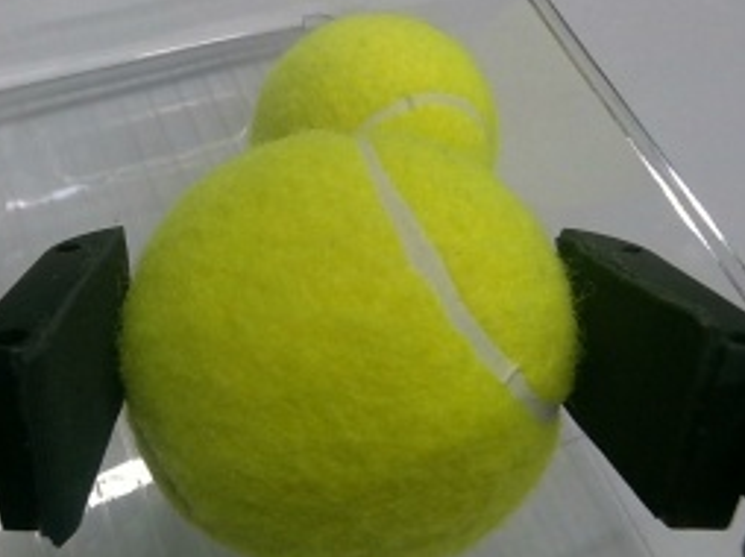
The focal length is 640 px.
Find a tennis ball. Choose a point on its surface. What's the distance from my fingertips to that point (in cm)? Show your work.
Where the fingertips would meet: at (327, 300), depth ≈ 10.8 cm
Tennis ball: at (347, 323), depth ≈ 7.8 cm
Forward = object depth − fingertip depth = 7.8 − 10.8 = -3.0 cm
Right of the fingertips ≈ 0.1 cm
Down from the fingertips ≈ 0.4 cm
Total distance = √(forward² + right² + down²) = √((-3.0)² + 0.1² + 0.4²) = 3.0 cm
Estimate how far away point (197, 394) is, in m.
0.085
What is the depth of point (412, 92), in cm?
14.3
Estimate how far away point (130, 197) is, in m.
0.204
